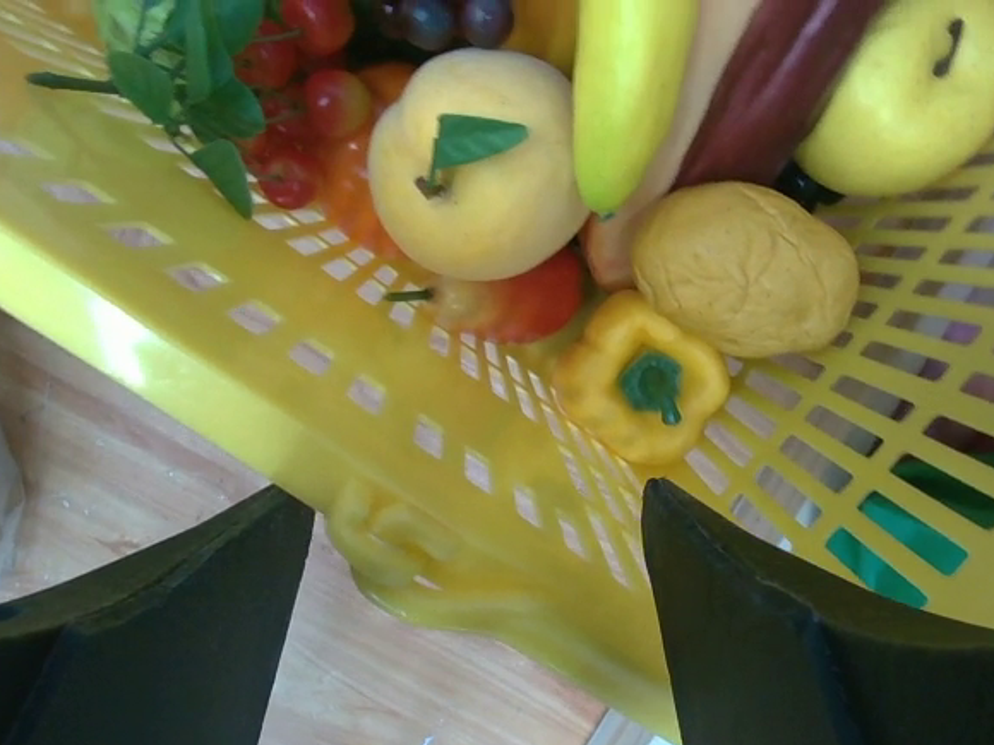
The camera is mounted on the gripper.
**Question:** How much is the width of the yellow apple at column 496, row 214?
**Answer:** 6.3 cm.

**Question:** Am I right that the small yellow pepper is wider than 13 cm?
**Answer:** No.

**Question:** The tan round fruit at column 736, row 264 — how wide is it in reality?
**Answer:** 5.5 cm.

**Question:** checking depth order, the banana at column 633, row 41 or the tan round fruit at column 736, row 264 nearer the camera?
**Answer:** The banana.

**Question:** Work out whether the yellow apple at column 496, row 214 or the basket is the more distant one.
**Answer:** The yellow apple.

